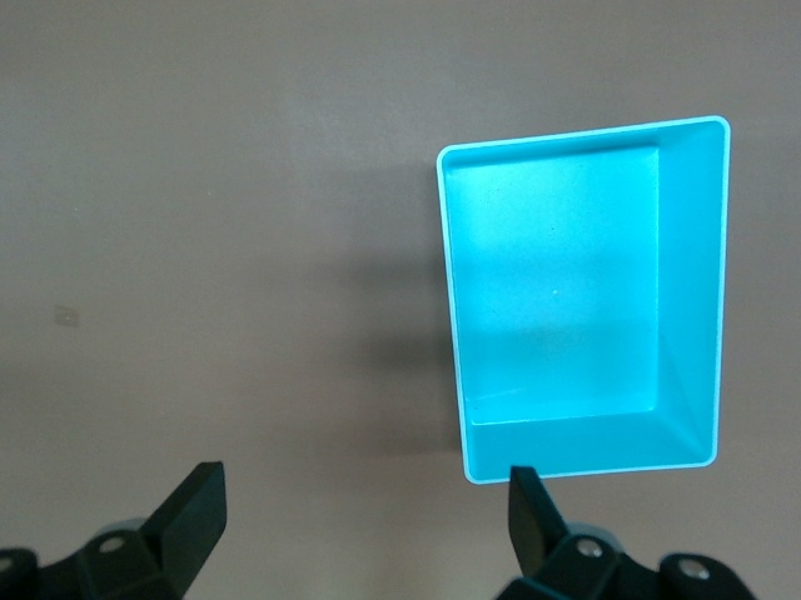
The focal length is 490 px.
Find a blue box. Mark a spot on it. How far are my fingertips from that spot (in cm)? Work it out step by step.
Where the fingertips would meet: pixel (371, 478), depth ≈ 16.4 cm
Blue box: pixel (585, 236), depth ≈ 51.0 cm
Ahead = object depth - fingertip depth = 51.0 - 16.4 = 34.6 cm
Right of the fingertips ≈ 20.2 cm
Down from the fingertips ≈ -12.9 cm
Total distance = √(ahead² + right² + down²) = √(34.6² + 20.2² + (-12.9)²) = 42.1 cm
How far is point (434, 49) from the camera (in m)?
0.477
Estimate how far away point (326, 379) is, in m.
0.559
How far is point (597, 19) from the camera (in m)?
0.465
